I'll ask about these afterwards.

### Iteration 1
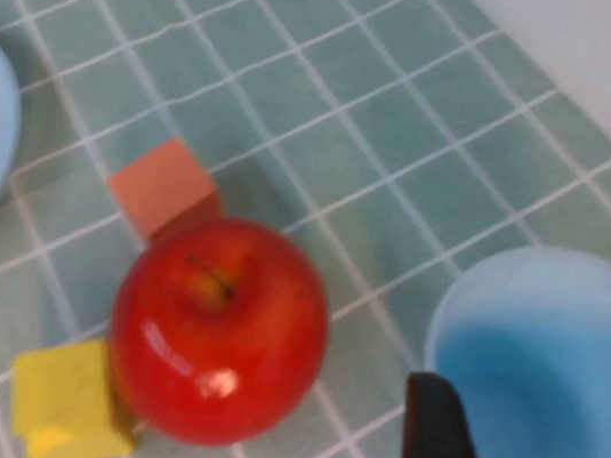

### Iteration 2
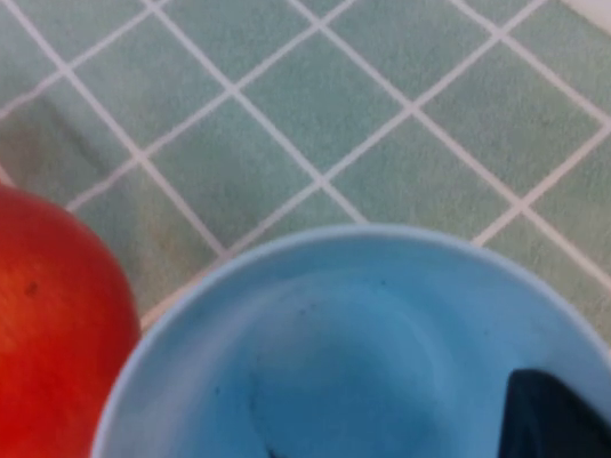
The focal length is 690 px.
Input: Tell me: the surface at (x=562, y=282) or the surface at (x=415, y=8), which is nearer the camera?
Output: The surface at (x=562, y=282)
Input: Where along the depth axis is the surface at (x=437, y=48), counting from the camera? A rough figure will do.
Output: About 10 inches
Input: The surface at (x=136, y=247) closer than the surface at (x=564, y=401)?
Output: No
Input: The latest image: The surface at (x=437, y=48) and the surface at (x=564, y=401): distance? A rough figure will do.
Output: About 7 inches
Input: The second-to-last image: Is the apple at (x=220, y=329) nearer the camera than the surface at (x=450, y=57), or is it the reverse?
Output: The apple at (x=220, y=329)
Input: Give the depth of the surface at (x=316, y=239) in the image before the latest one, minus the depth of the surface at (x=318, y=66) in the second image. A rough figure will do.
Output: 4 inches
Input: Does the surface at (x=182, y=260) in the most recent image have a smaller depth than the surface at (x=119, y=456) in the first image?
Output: Yes
